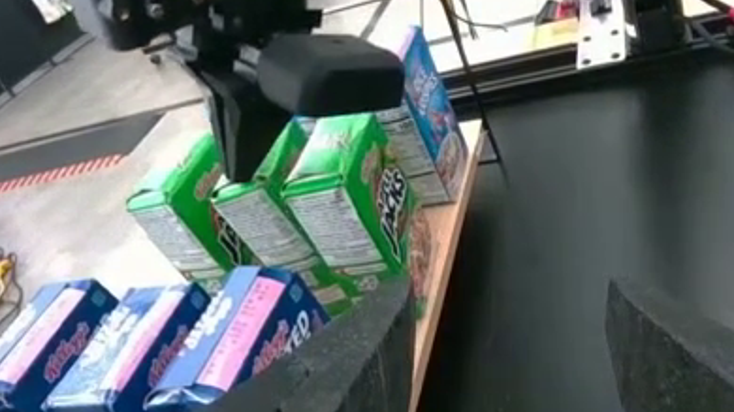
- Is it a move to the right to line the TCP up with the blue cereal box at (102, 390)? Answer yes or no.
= No
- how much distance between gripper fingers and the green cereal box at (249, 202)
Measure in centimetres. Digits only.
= 27.6
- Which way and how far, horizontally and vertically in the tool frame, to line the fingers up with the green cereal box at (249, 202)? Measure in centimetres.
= left by 13.1, then down by 6.8
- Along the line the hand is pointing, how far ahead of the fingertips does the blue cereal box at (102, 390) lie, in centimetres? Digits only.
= 11.4
